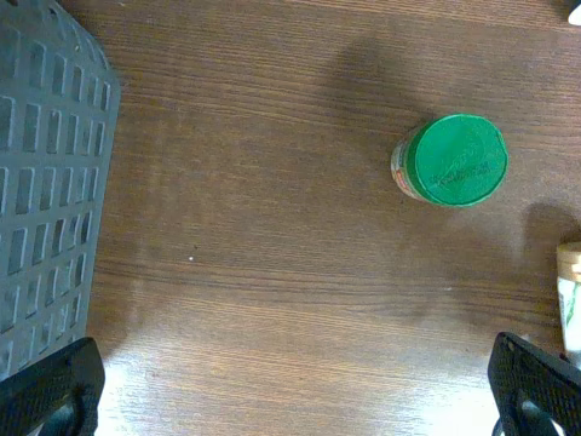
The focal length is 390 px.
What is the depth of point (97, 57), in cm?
30.1
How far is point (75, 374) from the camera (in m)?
0.084
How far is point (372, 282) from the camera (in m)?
0.372
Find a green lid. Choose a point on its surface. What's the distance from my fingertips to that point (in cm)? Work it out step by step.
Where the fingertips would meet: at (295, 358), depth: about 9.5 cm
Green lid: at (458, 153), depth: about 27.7 cm
Ahead = object depth - fingertip depth = 27.7 - 9.5 = 18.2 cm
Right of the fingertips: about 11.3 cm
Down from the fingertips: about -8.0 cm
Straight-line distance = sqrt(ahead^2 + right^2 + down^2) = sqrt(18.2^2 + 11.3^2 + (-8.0)^2) = 22.9 cm
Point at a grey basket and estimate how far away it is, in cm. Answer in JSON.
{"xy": [16, 89], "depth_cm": 20.9}
